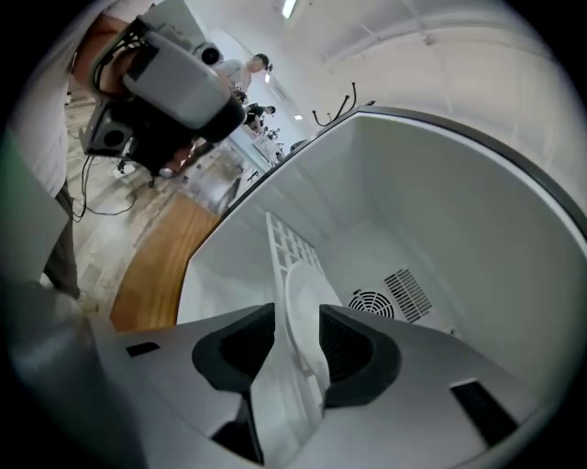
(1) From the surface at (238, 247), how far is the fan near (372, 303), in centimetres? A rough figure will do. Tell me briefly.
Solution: About 27cm.
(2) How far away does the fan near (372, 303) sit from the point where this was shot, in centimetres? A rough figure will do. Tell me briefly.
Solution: The camera is 22cm from the fan near (372, 303).
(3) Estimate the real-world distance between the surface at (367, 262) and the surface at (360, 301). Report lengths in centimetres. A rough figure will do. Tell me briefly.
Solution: Somewhere around 8cm.
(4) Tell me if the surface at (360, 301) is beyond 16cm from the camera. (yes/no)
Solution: yes
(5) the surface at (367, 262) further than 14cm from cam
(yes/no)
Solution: yes
